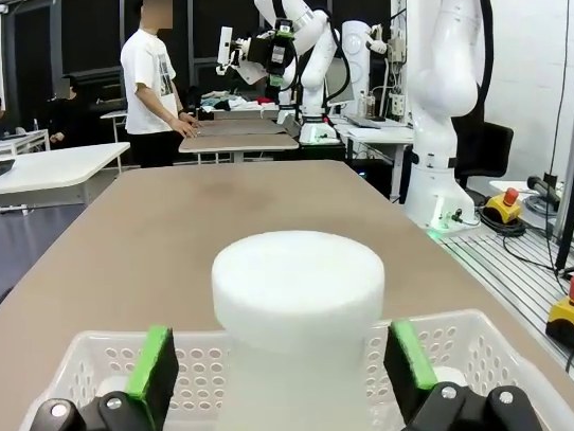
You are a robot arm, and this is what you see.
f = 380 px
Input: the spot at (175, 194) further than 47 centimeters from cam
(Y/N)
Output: Y
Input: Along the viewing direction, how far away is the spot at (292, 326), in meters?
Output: Approximately 0.101 meters
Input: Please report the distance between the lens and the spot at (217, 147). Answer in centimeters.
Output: Approximately 184.0 centimeters
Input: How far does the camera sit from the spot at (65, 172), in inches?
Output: Approximately 39.5 inches
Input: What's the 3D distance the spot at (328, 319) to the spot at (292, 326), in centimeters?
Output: Approximately 1.0 centimeters
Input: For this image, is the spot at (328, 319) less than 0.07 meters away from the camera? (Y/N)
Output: N
